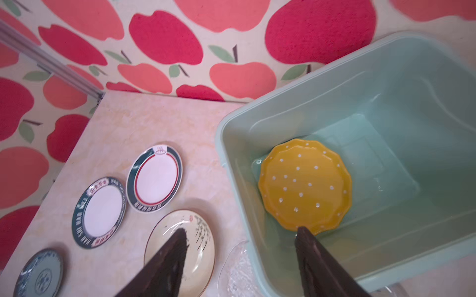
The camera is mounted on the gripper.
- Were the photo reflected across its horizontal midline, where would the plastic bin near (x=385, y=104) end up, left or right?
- right
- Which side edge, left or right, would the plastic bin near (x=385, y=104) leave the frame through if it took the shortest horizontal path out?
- right
